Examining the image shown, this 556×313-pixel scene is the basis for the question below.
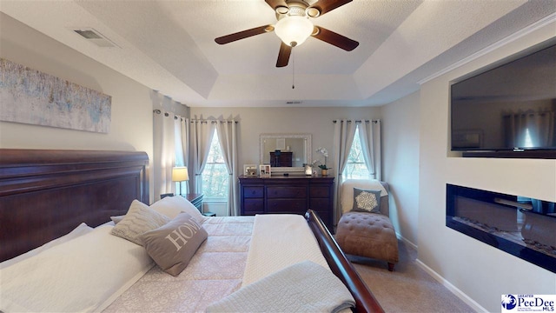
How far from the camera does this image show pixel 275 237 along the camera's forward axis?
5.66 feet

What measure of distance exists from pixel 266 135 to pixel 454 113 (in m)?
2.82

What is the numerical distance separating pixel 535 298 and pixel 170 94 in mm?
4289

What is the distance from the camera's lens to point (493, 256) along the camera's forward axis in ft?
5.72

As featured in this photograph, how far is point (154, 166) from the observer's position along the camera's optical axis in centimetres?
277

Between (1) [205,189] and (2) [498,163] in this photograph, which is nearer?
(2) [498,163]

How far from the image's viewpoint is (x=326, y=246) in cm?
154

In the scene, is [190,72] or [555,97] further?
[190,72]

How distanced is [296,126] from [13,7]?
3.45 metres

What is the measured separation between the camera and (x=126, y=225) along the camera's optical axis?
1.45 m

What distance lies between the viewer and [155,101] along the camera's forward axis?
9.32 ft

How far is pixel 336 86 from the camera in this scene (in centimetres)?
333

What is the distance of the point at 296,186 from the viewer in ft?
11.7

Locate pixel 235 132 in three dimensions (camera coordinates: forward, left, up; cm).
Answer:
(396, 83, 47)

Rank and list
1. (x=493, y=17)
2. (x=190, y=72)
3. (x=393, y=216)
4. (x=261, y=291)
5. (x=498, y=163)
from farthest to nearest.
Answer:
(x=393, y=216)
(x=190, y=72)
(x=498, y=163)
(x=493, y=17)
(x=261, y=291)

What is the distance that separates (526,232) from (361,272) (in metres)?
1.52

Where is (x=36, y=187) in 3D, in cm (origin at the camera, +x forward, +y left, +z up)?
(125, 151, -19)

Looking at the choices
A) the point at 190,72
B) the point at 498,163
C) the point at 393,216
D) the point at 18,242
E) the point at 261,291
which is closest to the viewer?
the point at 261,291

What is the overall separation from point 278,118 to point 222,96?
1175 millimetres

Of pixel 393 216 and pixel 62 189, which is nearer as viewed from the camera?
pixel 62 189

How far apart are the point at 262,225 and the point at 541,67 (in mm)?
2485

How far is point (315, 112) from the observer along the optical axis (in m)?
4.01

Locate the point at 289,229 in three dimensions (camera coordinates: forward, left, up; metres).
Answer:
(1.91, -0.11, -0.69)
